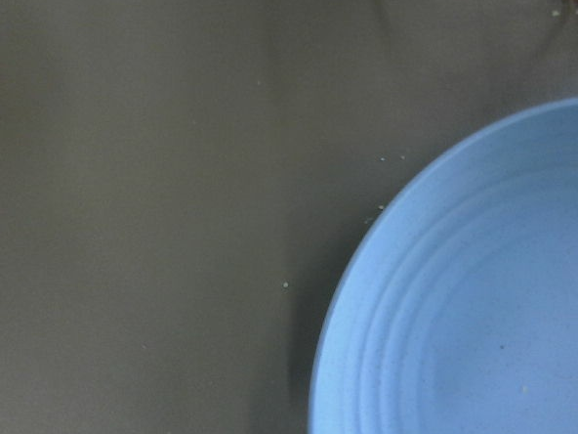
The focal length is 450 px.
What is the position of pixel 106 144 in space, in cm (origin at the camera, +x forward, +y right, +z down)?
(18.0, -7.1, -2.9)

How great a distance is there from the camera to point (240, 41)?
18.3 cm

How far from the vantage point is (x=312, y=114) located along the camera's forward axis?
0.18 meters

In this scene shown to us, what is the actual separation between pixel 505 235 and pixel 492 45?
78 mm

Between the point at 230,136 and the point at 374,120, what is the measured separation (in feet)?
0.19

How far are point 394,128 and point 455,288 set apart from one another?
6.9 cm

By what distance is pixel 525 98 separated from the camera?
186mm

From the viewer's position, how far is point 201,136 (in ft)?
0.59

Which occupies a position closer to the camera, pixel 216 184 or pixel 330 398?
pixel 330 398

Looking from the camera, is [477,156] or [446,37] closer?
[477,156]

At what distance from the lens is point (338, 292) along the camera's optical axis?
0.16m

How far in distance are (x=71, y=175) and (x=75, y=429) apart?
9.9cm

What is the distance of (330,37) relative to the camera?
0.18 metres

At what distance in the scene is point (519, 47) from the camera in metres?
0.19

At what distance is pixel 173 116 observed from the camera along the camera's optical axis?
7.14 inches

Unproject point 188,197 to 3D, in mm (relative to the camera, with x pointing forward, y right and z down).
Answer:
(180, -40, -7)

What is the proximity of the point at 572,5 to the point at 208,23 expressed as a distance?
0.495 ft

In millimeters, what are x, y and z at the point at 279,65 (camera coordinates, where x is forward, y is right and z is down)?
(183, -4, -60)

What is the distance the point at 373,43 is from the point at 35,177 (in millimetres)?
144

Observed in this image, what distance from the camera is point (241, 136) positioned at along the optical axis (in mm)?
182
